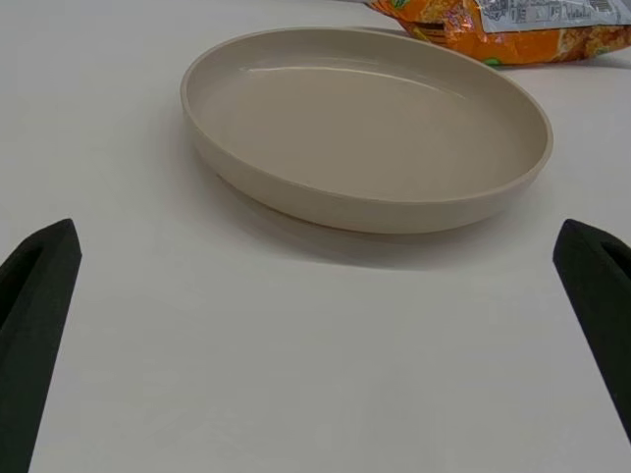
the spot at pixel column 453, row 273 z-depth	0.304 meters
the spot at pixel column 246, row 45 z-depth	0.418 meters
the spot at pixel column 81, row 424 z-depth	0.214 meters
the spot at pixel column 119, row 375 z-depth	0.233 meters
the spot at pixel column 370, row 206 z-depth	0.287 meters
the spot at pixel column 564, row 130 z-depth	0.439 meters
